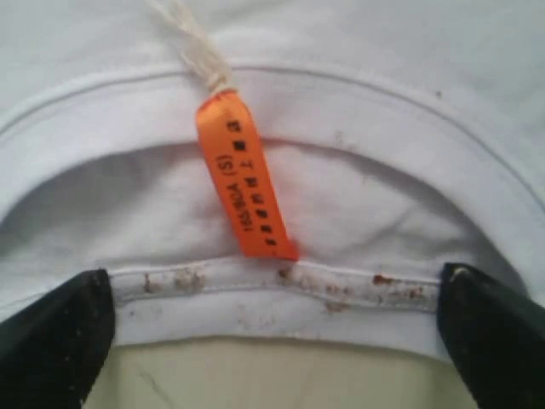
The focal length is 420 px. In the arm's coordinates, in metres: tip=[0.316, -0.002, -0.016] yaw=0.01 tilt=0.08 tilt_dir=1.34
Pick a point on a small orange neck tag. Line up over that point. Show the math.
Small orange neck tag: at (230, 141)
Where the gripper would land: (276, 293)
Error right in the image ≈ -0.012 m
Error up in the image ≈ 0.047 m
Image right, in the arm's axes = (cos(yaw), sin(yaw)) = (cos(0.01), sin(0.01)) = (1.000, 0.010)
Image up, in the arm's axes = (-sin(yaw), cos(yaw)) = (-0.010, 1.000)
Move = error right × image right + error up × image up = -0.012 × (1.000, 0.010) + 0.047 × (-0.010, 1.000) = (-0.012, 0.047) m
Target = tip + move = (0.316, -0.002) + (-0.012, 0.047) = (0.304, 0.045) m
Distance to move = √((-0.012)² + 0.047²) = 0.049 m
Lined up before the move (within 0.02 m)? 0.049 ≥ 0.02, so no
